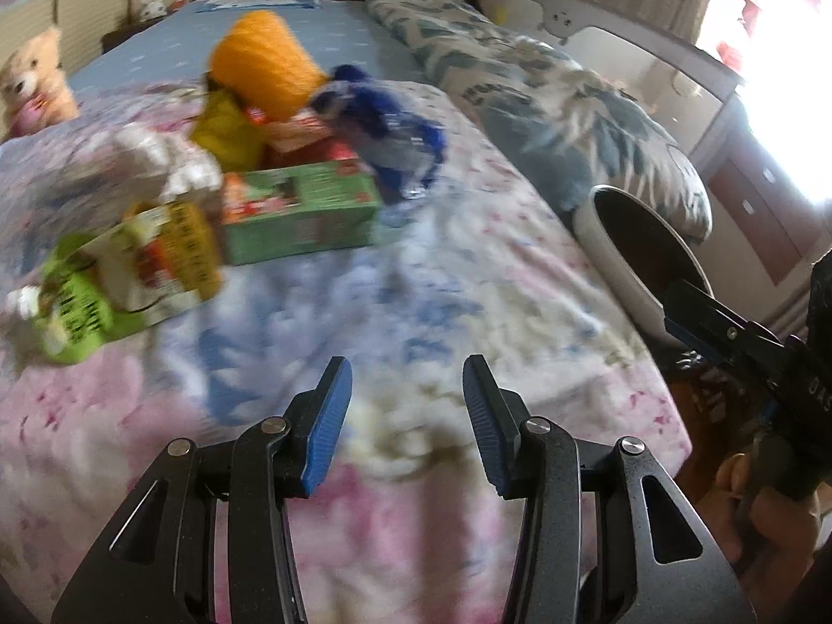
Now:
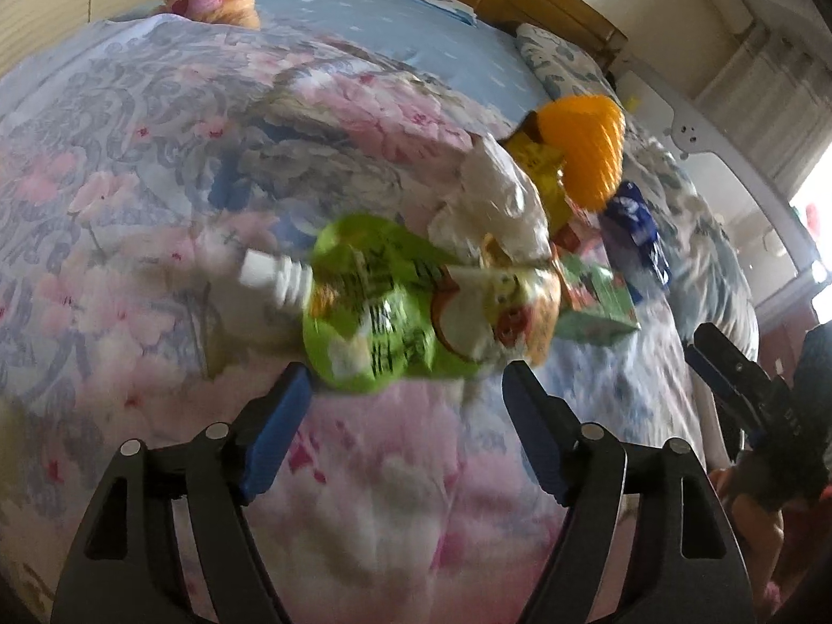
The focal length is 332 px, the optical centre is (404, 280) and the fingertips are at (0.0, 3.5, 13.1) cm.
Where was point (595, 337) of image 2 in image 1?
[328, 240]
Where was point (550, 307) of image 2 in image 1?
[185, 235]
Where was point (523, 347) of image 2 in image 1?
[176, 283]
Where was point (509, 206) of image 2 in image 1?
[150, 169]
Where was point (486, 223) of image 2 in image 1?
[146, 193]
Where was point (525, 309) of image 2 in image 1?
[148, 249]
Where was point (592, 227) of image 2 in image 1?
[323, 134]
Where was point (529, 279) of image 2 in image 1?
[140, 222]
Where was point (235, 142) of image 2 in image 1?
[34, 224]
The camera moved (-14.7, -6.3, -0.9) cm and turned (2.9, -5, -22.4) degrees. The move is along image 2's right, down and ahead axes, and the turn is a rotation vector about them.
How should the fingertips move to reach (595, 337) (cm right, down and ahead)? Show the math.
Match in image 1: (328, 240)
Lens distortion: too large to triangulate
Estimated depth ≈ 19.1 cm
Right of the camera ≈ 12.7 cm
Down from the camera ≈ 3.8 cm
From the fingertips = (right, down, depth) - fingertips = (12.7, 3.8, 19.1) - (0.0, 3.5, 13.1) = (12.7, 0.3, 6.0) cm
Is that point where the fingertips would close? no
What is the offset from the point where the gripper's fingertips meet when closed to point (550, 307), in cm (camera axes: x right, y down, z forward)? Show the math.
Match in image 1: (185, 235)
Lens distortion: too large to triangulate
Estimated depth ≈ 14.9 cm
Right of the camera ≈ 7.1 cm
Down from the camera ≈ 1.3 cm
From the fingertips = (right, down, depth) - fingertips = (7.1, 1.3, 14.9) - (0.0, 3.5, 13.1) = (7.1, -2.2, 1.8) cm
Is that point where the fingertips would close? no
